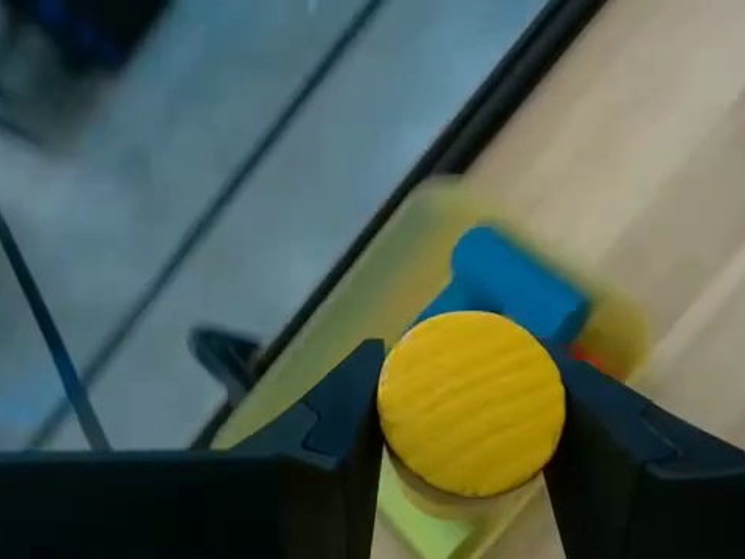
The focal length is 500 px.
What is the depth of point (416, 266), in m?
0.297
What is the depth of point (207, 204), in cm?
160.2
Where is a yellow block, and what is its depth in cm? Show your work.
Location: (469, 388)
Opposite edges: (471, 312), (471, 496)
Size in the image = 496 - 312 = 184 px
Physical size ~ 2.8 cm
Distance from the camera = focal length * physical size / size in the image = 500 * 2.8 / 184 = 7.6 cm
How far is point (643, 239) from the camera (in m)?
0.248
